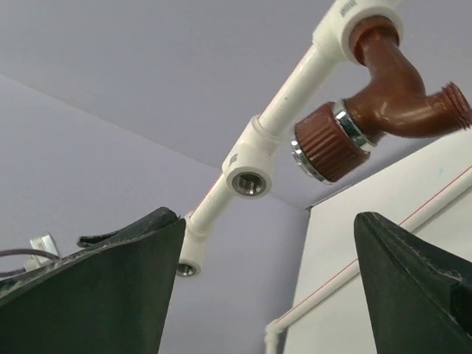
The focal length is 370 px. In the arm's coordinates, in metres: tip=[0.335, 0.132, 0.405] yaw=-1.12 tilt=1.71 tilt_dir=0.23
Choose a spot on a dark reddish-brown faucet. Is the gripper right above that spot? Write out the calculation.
Dark reddish-brown faucet: pixel (339, 133)
Going straight down, the gripper lands: right of the image
Error right in the image ~ 0.030 m (measured parallel to the ground, though from here the point appears left of the landing spot)
Error up in the image ~ 0.043 m
Image right, in the arm's axes = (cos(yaw), sin(yaw)) = (cos(-1.12), sin(-1.12)) = (0.436, -0.900)
Image up, in the arm's axes = (-sin(yaw), cos(yaw)) = (0.900, 0.436)
Move = error right * image right + error up * image up = 0.030 * (0.436, -0.900) + 0.043 * (0.900, 0.436) = (0.052, -0.008) m
New position = tip + move = (0.335, 0.132) + (0.052, -0.008) = (0.387, 0.124) m
Length of the move = sqrt(0.052**2 + (-0.008)**2) = 0.053 m
Lined up (within 0.02 m)? 0.053 >= 0.02, so no
